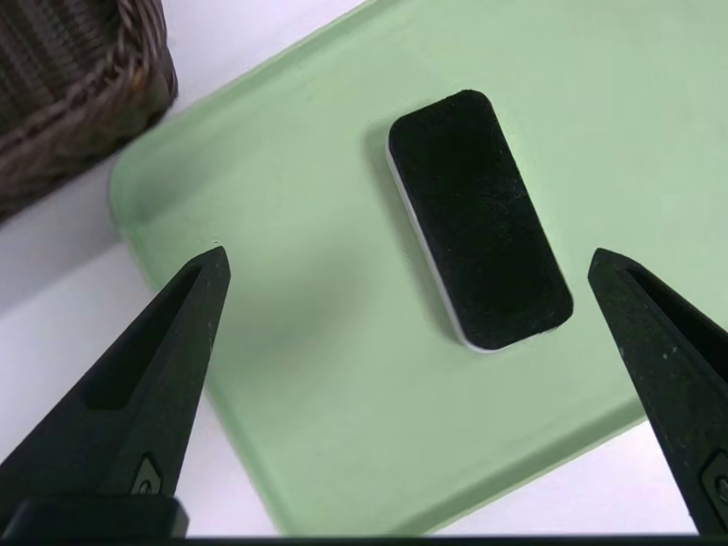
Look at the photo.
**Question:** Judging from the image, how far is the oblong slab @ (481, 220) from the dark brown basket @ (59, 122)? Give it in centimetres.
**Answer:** Straight line: 18.4 cm.

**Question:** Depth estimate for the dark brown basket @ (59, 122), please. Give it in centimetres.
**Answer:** Depth: 18.6 cm.

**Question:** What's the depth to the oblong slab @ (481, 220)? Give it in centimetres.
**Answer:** That's 23.8 cm.

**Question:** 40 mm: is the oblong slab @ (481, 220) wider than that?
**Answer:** Yes

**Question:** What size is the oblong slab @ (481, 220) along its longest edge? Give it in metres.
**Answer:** Maybe 0.124 m.

